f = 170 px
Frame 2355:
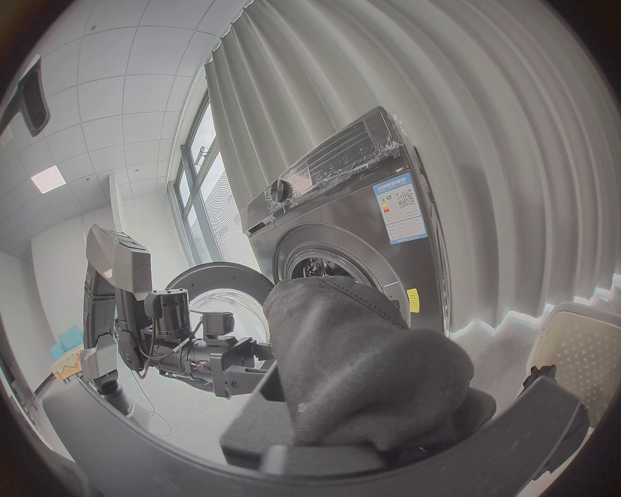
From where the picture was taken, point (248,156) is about 1052 millimetres away.
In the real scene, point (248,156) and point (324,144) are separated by 983 millimetres, point to point.
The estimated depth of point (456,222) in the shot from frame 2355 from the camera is 515 millimetres.
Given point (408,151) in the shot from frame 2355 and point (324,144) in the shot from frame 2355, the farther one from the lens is point (324,144) in the shot from frame 2355.
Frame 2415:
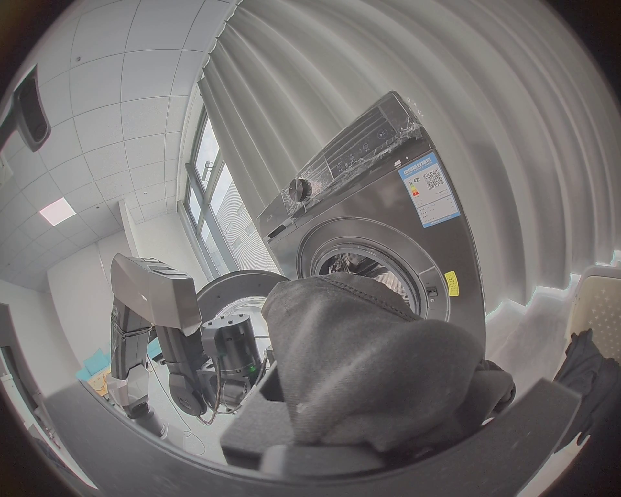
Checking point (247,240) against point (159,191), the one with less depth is point (247,240).
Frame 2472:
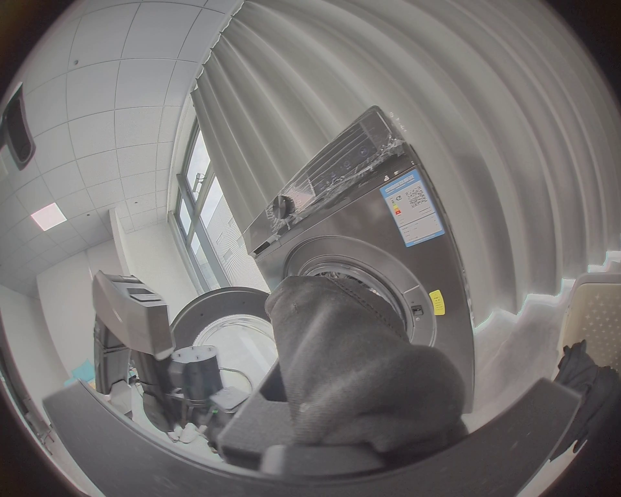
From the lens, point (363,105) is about 585 millimetres away.
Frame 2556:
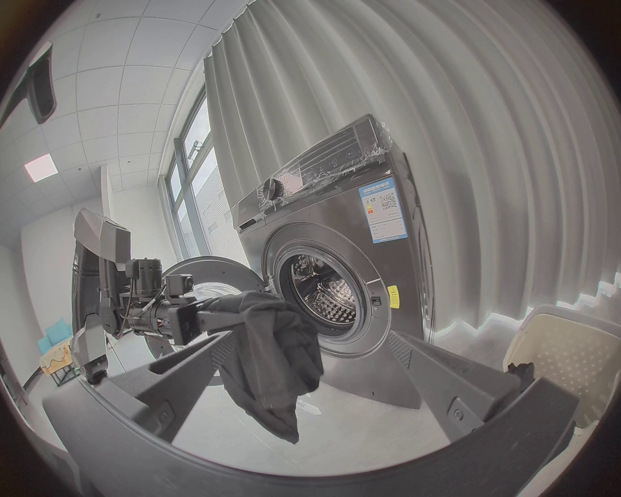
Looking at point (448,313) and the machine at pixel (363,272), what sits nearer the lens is the machine at pixel (363,272).
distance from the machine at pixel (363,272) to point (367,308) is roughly 94 millimetres
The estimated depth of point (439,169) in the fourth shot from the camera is 537 millimetres.
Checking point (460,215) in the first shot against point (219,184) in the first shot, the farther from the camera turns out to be point (219,184) in the first shot.
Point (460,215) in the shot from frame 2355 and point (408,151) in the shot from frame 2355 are 506 millimetres apart.
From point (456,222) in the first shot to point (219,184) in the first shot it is 2420 millimetres.
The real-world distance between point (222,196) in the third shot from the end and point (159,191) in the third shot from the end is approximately 1779 millimetres.
